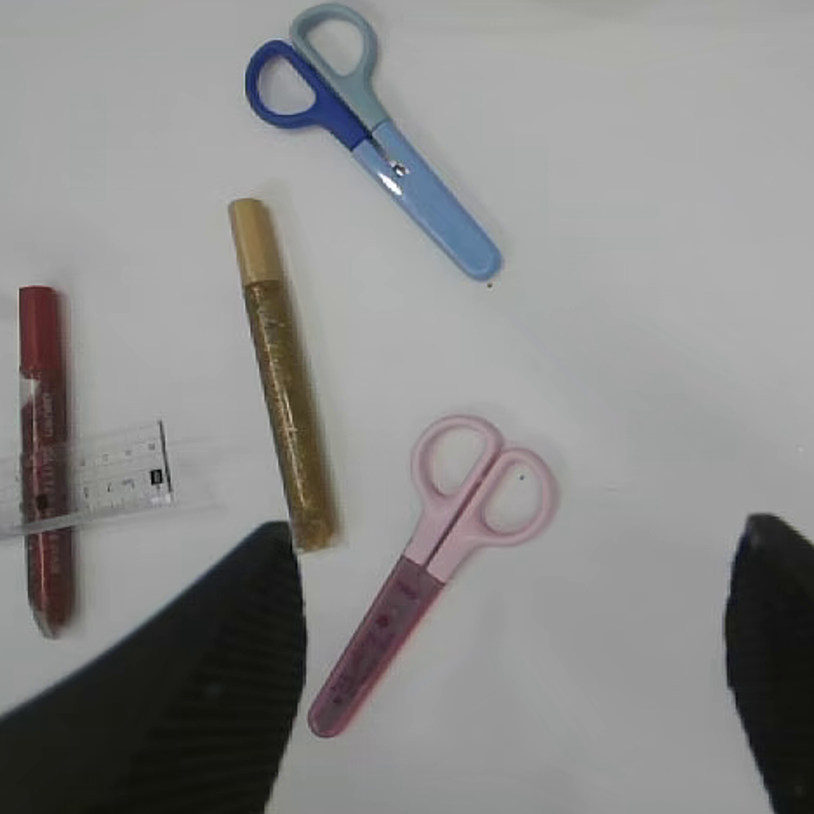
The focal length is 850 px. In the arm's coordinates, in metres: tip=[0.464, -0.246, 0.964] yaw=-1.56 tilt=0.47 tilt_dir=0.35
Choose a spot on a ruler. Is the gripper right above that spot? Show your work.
Ruler: at (119, 470)
Spot straight below the gripper: (584, 441)
Error right in the picture ≈ -0.162 m
Error up in the picture ≈ -0.009 m
Picture right, in the arm's axes = (cos(yaw), sin(yaw)) = (cos(-1.56), sin(-1.56)) = (0.011, -1.000)
Picture up, in the arm's axes = (-sin(yaw), cos(yaw)) = (1.000, 0.011)
Move = error right · picture right + error up · picture up = -0.162 · (0.011, -1.000) + (-0.009) · (1.000, 0.011) = (-0.011, 0.162) m
Target = tip + move = (0.464, -0.246) + (-0.011, 0.162) = (0.453, -0.084) m
Distance to move = √((-0.011)² + 0.162²) = 0.162 m
Lined up (within 0.02 m)? 0.162 ≥ 0.02, so no
